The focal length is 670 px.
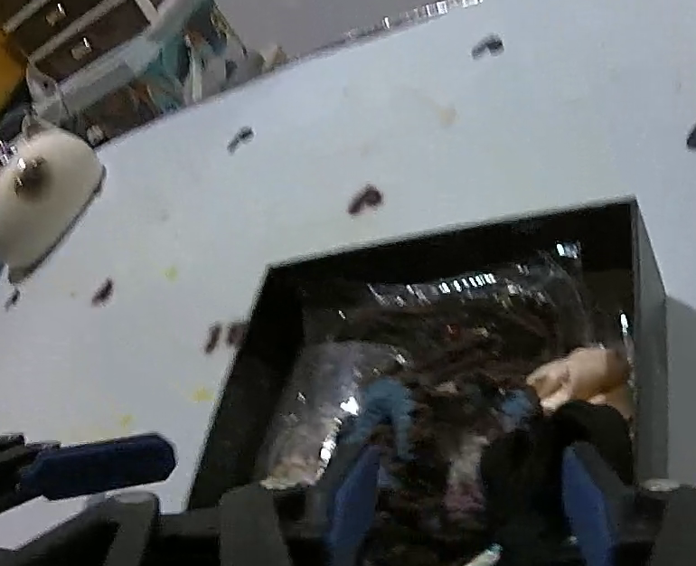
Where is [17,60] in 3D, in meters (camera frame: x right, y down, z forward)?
(-0.853, -0.546, 1.485)

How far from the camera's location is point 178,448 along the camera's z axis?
420mm

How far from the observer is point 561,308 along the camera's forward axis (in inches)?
10.71

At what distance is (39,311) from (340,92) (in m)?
0.392

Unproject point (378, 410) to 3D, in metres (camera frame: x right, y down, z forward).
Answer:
(0.011, 0.047, 0.245)

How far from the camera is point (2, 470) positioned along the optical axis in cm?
21.3

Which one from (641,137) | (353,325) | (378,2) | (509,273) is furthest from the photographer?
(378,2)

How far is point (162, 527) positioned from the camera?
0.292 feet

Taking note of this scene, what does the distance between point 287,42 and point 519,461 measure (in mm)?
1309

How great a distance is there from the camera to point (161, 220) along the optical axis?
0.630 m

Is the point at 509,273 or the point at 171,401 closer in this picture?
the point at 509,273

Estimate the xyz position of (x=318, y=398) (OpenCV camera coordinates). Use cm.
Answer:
(-1.4, 5.3, 31.0)

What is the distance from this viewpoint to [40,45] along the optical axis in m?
1.224

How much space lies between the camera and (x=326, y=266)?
1.123ft

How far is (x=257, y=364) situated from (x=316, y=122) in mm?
302

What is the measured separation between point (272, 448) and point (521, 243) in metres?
0.153

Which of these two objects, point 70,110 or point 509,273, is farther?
point 70,110

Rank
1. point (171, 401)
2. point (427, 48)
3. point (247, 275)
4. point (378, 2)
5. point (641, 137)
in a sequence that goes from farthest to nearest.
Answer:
point (378, 2)
point (427, 48)
point (247, 275)
point (171, 401)
point (641, 137)

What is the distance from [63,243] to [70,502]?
1.256 ft

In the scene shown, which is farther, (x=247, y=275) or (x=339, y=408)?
(x=247, y=275)

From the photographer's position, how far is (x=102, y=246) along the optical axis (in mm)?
676

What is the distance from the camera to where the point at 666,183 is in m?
0.334

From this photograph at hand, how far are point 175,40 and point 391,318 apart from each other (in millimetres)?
1096
